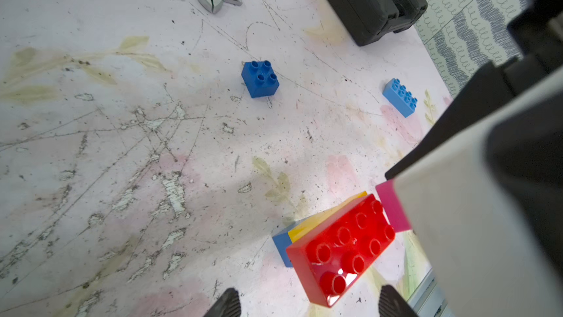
Q1. does moving the light blue oblong brick @ (400, 97) to the red oblong brick @ (339, 248) mean bringing it closer to the camera or farther from the camera?
a) farther
b) closer
A1. b

Q2. Which sideways direction is away from the dark blue square brick @ (260, 78) for the gripper, left or right?
a) left
b) right
A2. b

Q3. For alignment with the gripper, which side of the frame should the light blue oblong brick @ (400, 97) be shifted toward?
a) left
b) right
A3. a

Q4. To get the dark blue square brick @ (260, 78) over to the pink square lego brick @ (392, 204), would it have to go right or left in the image?
a) left
b) right
A4. b

